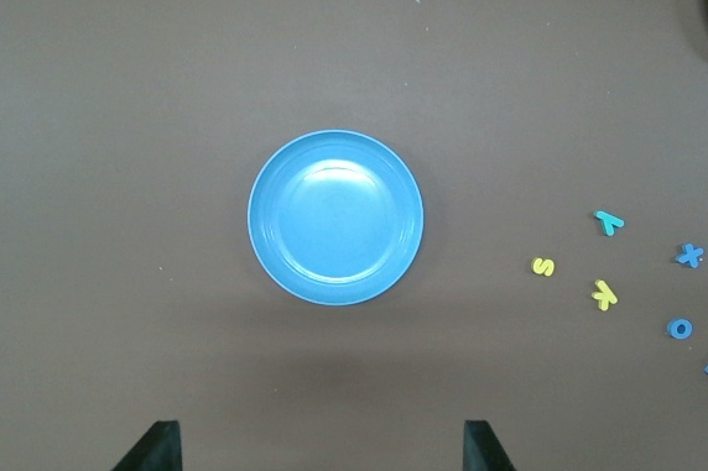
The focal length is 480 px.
Moving forward 20 inches along where it's aimed, does the hand stay short of the blue plate near column 334, row 202? Write 1 for yes and 0 for no.
Answer: 0
aligned with the blue plate near column 334, row 202 within 2 inches? Write 1 for yes and 0 for no.
Answer: 0
